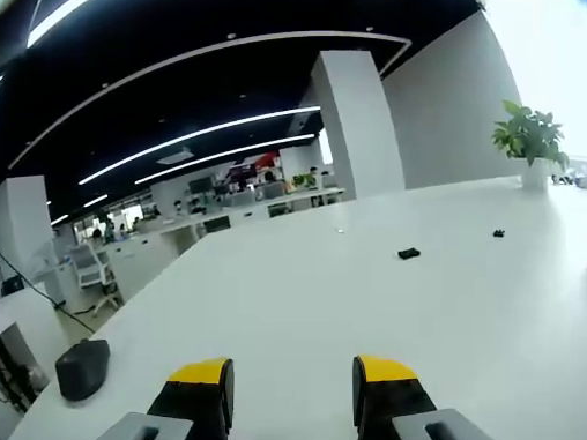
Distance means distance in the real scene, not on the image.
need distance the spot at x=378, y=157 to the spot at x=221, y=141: I get 3.22 m.
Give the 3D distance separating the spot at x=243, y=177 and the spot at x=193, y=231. It comes to 2.08 m.
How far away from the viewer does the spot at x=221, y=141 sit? The spot at x=221, y=141 sits about 4.69 m away.
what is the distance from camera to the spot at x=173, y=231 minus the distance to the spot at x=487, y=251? by 2.32 m
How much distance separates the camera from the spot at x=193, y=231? I'd say 2.88 m.
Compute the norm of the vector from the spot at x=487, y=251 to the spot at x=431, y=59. The distance is about 3.08 m.
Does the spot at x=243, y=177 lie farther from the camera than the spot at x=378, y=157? Yes
